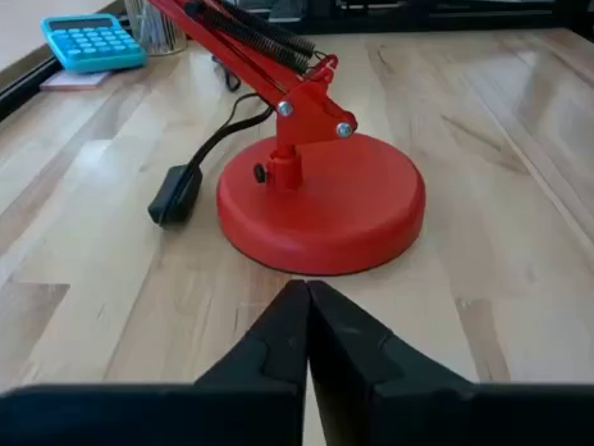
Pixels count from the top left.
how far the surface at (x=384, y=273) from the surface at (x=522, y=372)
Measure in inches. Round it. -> 3 inches.
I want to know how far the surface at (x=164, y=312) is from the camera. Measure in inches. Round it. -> 9 inches.
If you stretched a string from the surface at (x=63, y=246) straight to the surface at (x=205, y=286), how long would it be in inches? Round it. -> 4 inches.
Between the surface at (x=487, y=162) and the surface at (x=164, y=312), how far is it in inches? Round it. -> 11 inches.
